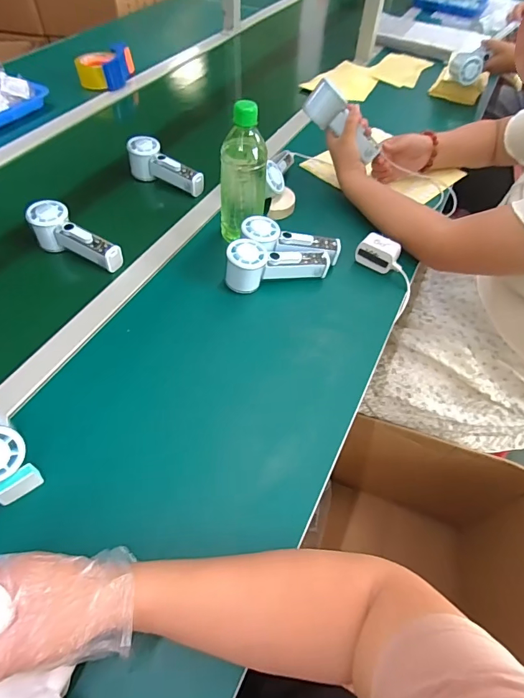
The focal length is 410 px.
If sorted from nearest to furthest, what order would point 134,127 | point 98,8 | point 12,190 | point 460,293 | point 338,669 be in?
point 338,669 < point 460,293 < point 12,190 < point 134,127 < point 98,8

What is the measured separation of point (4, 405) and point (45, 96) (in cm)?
80.1

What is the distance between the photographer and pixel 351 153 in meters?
0.695

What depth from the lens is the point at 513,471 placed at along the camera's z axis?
79.2 cm

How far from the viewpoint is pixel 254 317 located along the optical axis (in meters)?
0.594

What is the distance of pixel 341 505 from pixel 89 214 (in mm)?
924

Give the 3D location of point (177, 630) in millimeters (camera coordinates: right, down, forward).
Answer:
(-66, 219, 315)

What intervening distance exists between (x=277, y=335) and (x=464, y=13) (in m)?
1.654

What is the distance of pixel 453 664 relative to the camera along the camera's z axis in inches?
9.04

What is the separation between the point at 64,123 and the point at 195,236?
554 mm

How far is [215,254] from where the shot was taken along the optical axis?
64.1 centimetres

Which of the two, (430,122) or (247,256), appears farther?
(430,122)

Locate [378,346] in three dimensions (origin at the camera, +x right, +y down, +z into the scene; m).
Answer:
(0.160, -0.003, 0.560)

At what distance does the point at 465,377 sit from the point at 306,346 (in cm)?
33.2

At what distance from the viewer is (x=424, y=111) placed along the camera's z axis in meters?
1.032

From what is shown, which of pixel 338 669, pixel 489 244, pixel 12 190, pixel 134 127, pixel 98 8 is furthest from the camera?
pixel 98 8

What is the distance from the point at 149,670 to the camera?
34.2cm

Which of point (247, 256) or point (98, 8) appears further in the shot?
point (98, 8)

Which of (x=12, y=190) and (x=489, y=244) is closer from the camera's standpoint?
(x=489, y=244)

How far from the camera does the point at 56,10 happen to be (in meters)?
1.659

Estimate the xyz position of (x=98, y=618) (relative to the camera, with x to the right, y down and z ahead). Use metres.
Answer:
(-0.120, 0.198, 0.298)

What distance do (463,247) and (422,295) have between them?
0.251 m

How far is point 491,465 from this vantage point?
81.6cm
